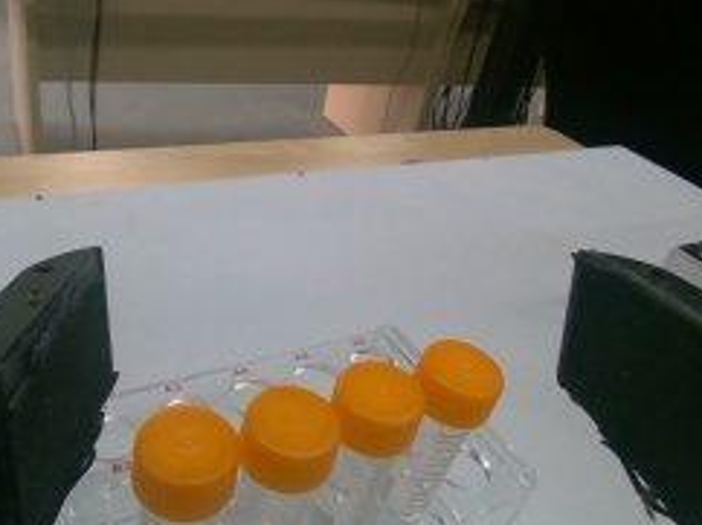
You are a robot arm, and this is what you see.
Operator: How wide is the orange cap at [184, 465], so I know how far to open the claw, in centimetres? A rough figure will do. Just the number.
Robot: 2
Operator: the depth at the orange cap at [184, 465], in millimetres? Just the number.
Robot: 119
